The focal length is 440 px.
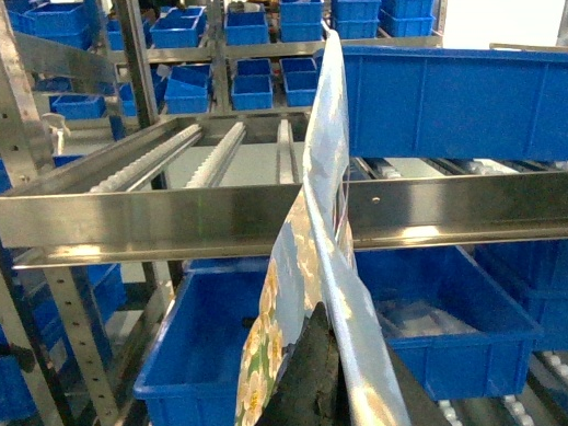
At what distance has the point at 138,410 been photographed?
97.2 centimetres

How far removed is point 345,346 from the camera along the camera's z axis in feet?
0.258

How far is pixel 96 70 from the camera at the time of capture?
1.112m

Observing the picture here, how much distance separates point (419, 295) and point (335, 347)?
4.143 ft

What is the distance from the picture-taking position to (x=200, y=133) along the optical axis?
1.355m

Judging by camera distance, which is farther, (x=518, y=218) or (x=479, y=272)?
(x=479, y=272)

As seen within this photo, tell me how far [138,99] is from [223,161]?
0.432 meters

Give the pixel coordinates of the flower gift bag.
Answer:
(317, 162)

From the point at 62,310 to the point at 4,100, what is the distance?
15.23 inches

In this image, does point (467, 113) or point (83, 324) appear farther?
point (83, 324)

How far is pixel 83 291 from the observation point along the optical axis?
0.830 metres

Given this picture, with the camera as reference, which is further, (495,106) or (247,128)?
(247,128)

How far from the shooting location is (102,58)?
1162 mm

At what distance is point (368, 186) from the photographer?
572mm

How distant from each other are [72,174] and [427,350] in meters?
0.726

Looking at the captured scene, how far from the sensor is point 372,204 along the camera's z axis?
22.95 inches

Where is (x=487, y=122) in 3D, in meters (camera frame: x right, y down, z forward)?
(0.327, -0.146, 0.693)

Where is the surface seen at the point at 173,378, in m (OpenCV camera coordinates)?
(-0.238, 0.359, 0.960)
